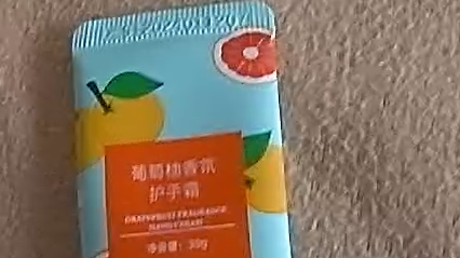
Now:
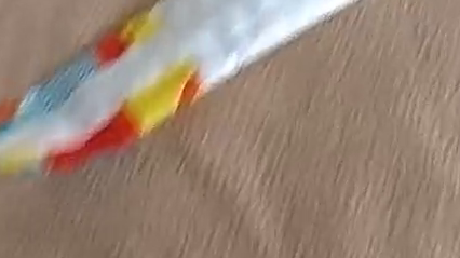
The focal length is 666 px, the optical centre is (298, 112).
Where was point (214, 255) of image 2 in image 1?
out of view
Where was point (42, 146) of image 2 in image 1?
out of view
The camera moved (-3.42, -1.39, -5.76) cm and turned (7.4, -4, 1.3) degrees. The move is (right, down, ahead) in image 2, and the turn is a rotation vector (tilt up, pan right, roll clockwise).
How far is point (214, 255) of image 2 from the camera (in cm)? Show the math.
Match in image 1: out of view, so can't triangulate
Depth by eye ≈ 17.8 cm
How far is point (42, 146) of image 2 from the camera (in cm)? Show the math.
Match in image 1: out of view, so can't triangulate
Depth by eye ≈ 18.7 cm
